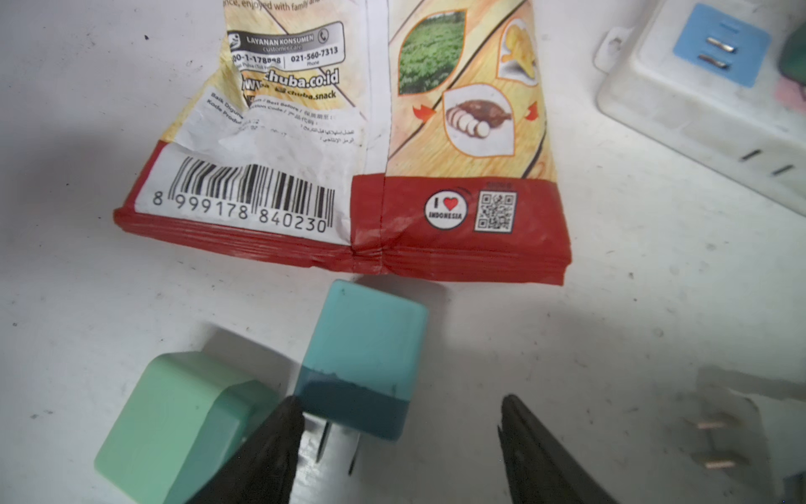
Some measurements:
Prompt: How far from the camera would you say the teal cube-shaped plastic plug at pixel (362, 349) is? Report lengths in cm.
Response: 10.2cm.

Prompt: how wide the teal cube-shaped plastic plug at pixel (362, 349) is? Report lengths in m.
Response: 0.040m.

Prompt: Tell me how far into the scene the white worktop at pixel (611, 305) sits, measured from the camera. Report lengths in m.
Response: 0.127m.

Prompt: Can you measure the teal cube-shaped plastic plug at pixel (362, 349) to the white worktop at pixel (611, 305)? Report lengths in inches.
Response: 4.4in.

